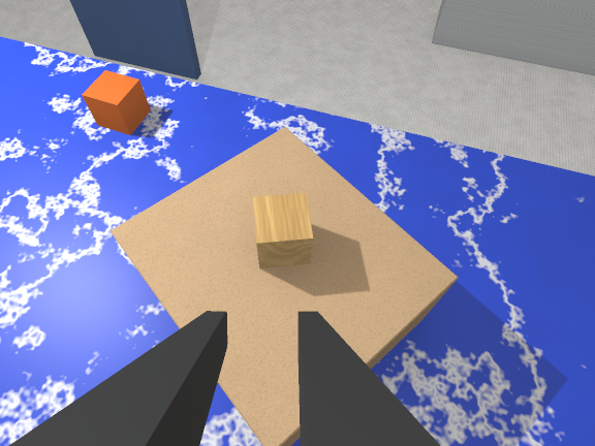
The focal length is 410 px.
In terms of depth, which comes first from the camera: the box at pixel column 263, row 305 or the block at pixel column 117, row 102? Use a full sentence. Looking at the box at pixel column 263, row 305 and the block at pixel column 117, row 102, the camera sits closer to the box.
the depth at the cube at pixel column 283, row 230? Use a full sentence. From where the picture was taken, the cube at pixel column 283, row 230 is about 226mm away.
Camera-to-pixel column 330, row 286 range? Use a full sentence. Looking through the camera, pixel column 330, row 286 is about 243mm away.
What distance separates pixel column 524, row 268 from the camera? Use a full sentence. The camera's distance to pixel column 524, row 268 comes out to 343mm.
